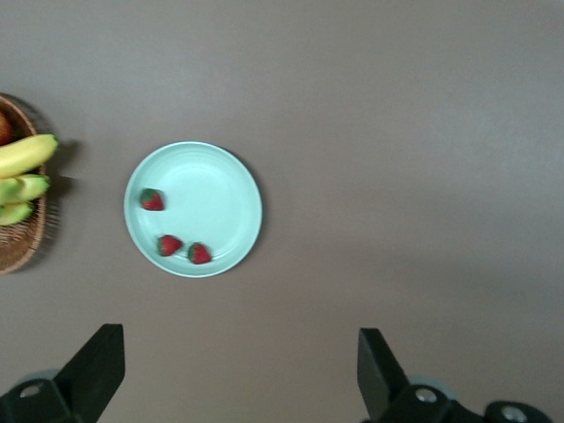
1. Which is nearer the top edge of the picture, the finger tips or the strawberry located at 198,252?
the strawberry located at 198,252
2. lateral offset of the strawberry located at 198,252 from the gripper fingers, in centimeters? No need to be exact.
9 centimeters to the left
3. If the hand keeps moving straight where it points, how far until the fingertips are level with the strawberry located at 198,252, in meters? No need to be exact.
0.42 meters
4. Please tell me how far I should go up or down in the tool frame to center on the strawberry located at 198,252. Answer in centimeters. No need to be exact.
5 centimeters down
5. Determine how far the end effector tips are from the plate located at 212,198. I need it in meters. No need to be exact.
0.43 meters
